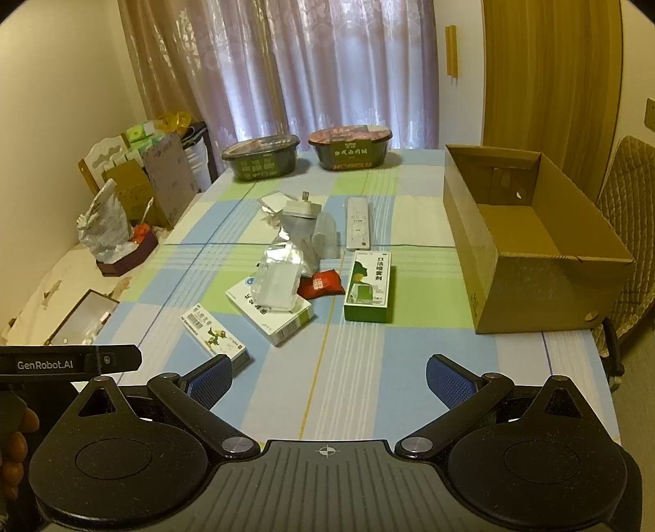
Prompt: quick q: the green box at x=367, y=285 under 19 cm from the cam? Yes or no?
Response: No

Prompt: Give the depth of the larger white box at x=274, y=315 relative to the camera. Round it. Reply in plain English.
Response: The larger white box at x=274, y=315 lies at roughly 40 cm from the camera.

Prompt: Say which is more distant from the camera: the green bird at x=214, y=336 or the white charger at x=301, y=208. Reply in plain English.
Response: Looking at the green bird at x=214, y=336 and the white charger at x=301, y=208, the one further back is the white charger.

